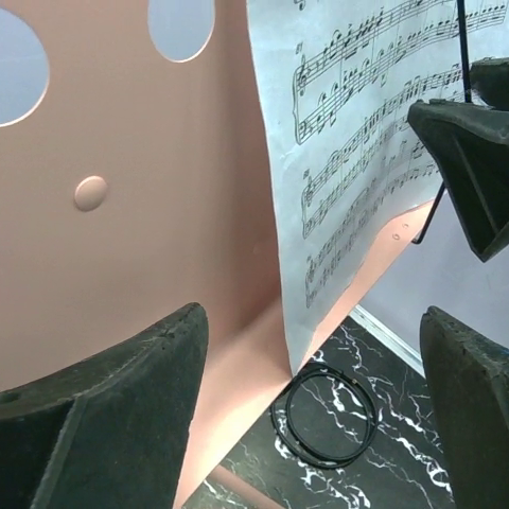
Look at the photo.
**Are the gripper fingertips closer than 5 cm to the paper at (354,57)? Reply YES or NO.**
NO

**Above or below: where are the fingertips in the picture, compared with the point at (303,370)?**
above

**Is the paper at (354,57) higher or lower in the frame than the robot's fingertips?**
higher

